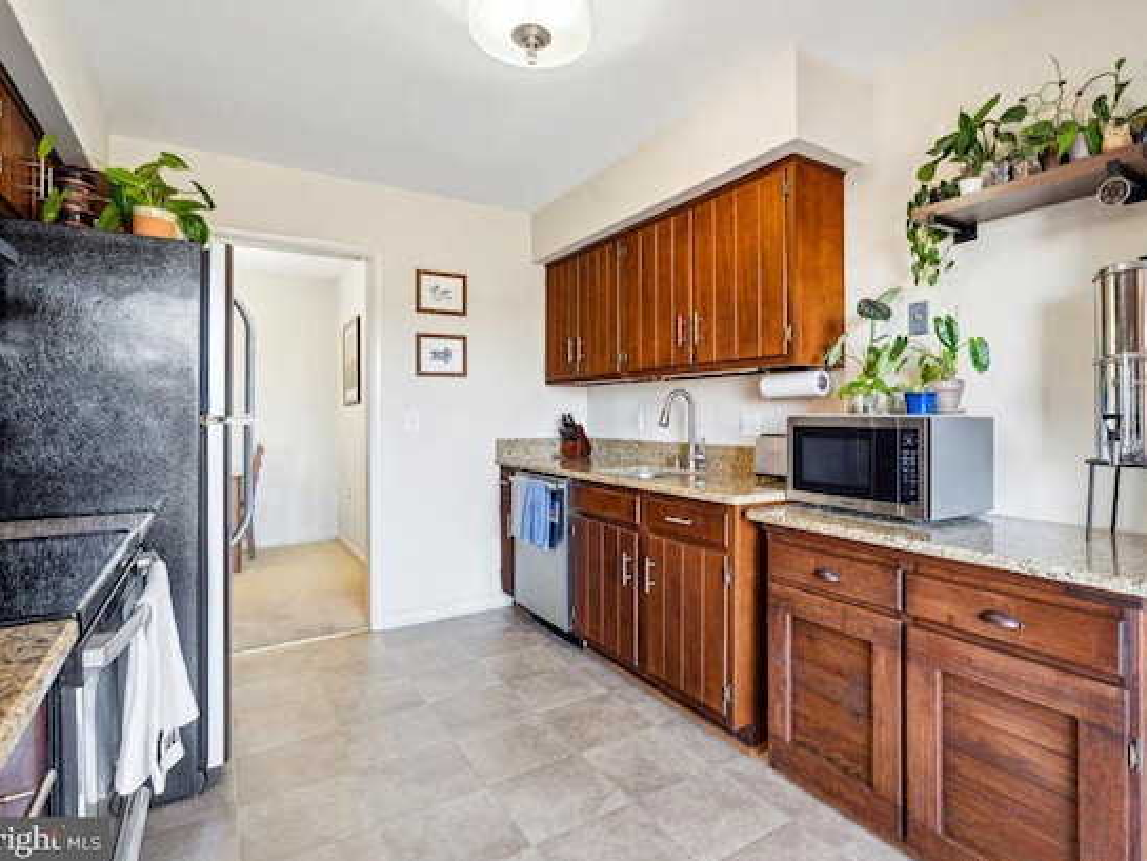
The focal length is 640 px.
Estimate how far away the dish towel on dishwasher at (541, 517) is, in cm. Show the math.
Opposite edges: (539, 478), (539, 548)
True size ≈ 36.1 cm
Apparent size = 548 − 478 = 70 px
Distance from the camera = focal length × true size / apparent size = 640 × 36.1 / 70 = 330.1 cm
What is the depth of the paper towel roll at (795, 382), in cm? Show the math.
Opposite edges: (758, 387), (831, 383)
True size ≈ 29.5 cm
Apparent size = √((831 − 758)² + (387 − 383)²) = 73 px
Distance from the camera = focal length × true size / apparent size = 640 × 29.5 / 73 = 258.6 cm
